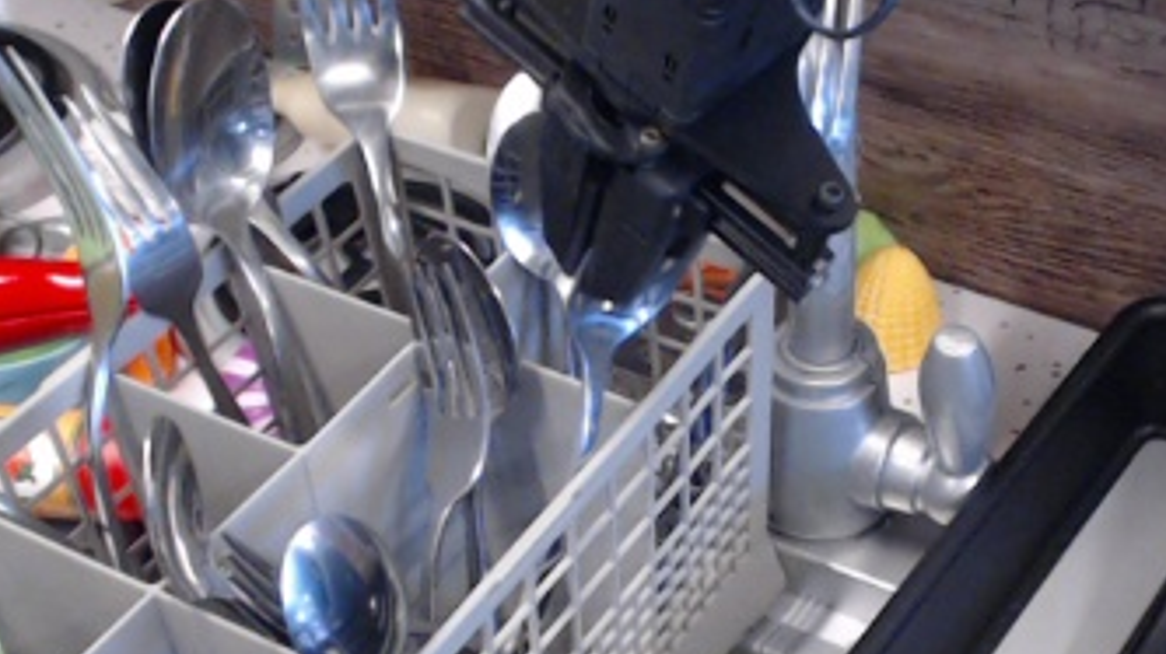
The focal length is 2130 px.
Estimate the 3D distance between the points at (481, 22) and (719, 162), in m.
0.071
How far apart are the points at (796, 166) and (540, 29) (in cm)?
7.0
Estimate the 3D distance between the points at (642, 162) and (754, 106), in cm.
3.1
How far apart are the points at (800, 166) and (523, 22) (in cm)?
7.4
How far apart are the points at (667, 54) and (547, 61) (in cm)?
4.7
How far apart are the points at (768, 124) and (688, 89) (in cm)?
2.2
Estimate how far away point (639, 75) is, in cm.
42.8
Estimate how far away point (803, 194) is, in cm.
43.0
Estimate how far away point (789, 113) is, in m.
0.440
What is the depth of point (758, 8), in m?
0.420
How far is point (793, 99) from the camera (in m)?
0.442
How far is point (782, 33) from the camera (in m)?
0.440
